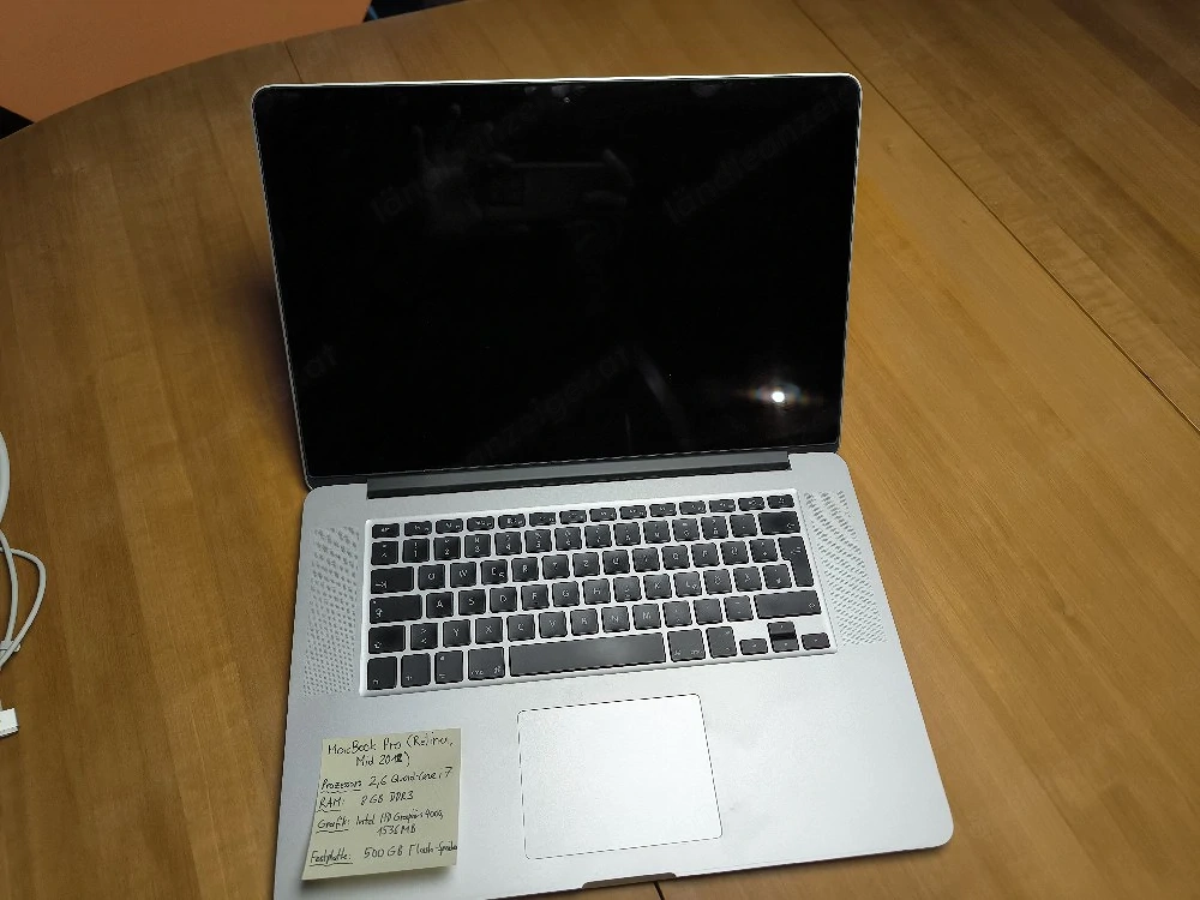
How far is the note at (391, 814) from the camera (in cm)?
44.2
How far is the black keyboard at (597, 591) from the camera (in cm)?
51.5
